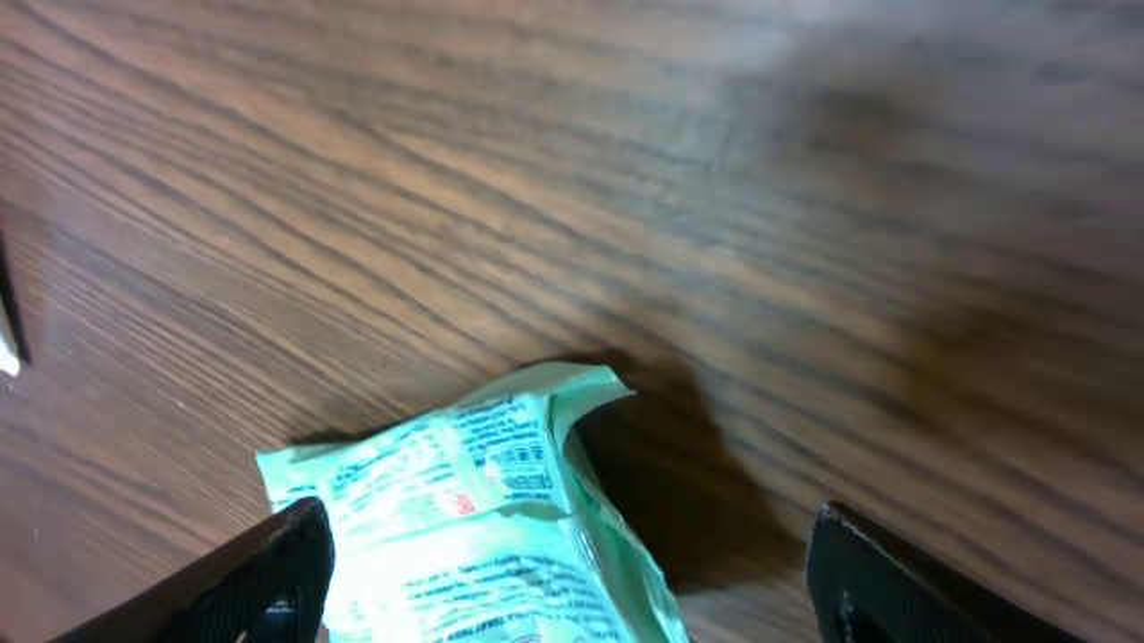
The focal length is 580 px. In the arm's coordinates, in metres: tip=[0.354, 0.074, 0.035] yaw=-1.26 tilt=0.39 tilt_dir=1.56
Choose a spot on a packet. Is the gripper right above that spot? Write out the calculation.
Packet: pixel (474, 520)
Going straight down, the gripper lands at: (635, 419)
Offset right in the image ≈ -0.030 m
Offset up in the image ≈ -0.020 m
Image right, in the arm's axes = (cos(yaw), sin(yaw)) = (cos(-1.26), sin(-1.26)) = (0.306, -0.952)
Image up, in the arm's axes = (-sin(yaw), cos(yaw)) = (0.952, 0.306)
Move = offset right × image right + offset up × image up = -0.030 × (0.306, -0.952) + (-0.020) × (0.952, 0.306) = (-0.028, 0.022) m
Goal = tip + move = (0.354, 0.074) + (-0.028, 0.022) = (0.326, 0.096) m
Distance to move = √((-0.028)² + 0.022²) = 0.036 m
Lined up (within 0.02 m)? 0.036 ≥ 0.02, so no
